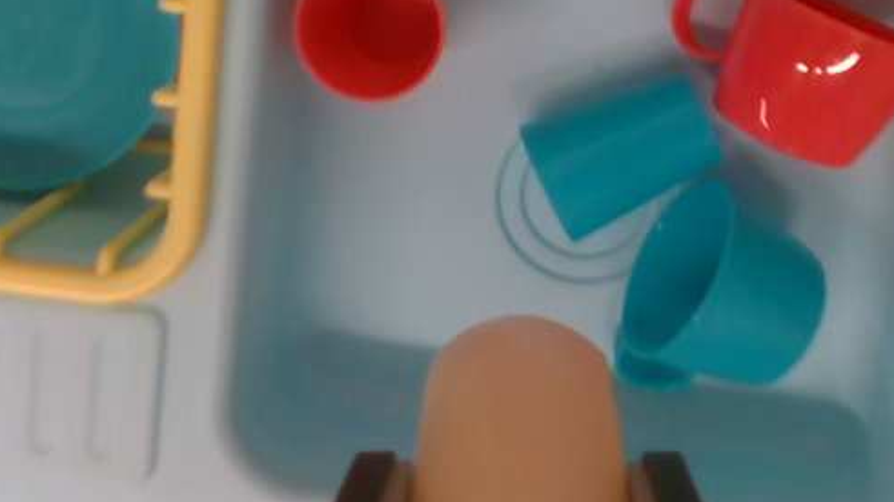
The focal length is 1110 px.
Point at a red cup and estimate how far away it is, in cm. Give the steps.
Position in the image: (816, 75)
Opposite edges: (675, 9), (891, 117)
Size in the image = √((891 - 675)² + (117 - 9)²) = 241 px
Real size ≈ 7.3 cm
Depth = focal length × real size / size in the image = 1110 × 7.3 / 241 = 33.6 cm
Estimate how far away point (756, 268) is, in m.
0.312
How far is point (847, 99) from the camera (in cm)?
31.0
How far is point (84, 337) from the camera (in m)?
0.304
